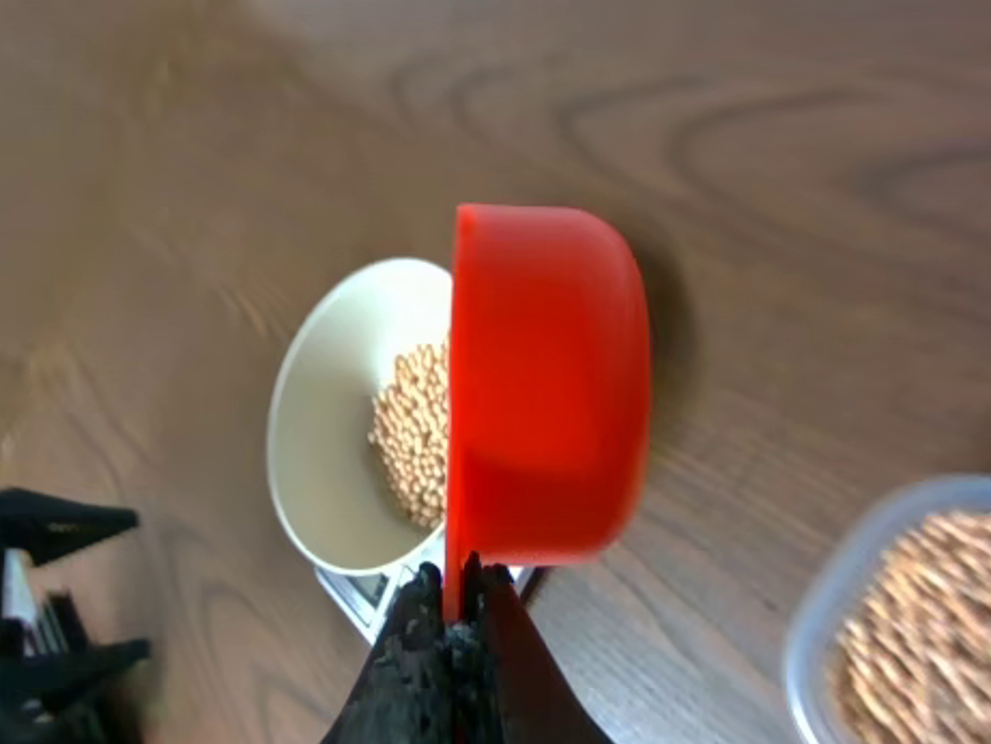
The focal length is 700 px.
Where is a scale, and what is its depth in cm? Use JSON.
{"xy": [364, 592], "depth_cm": 45.7}
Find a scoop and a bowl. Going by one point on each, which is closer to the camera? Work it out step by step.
Scoop: pixel (551, 379), depth ≈ 9.6 cm
Bowl: pixel (383, 315), depth ≈ 41.6 cm
Compare the depths: 9.6 < 41.6
Closer to the camera: scoop
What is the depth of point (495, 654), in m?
0.071
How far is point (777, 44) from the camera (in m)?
0.373
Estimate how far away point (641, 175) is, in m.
0.410
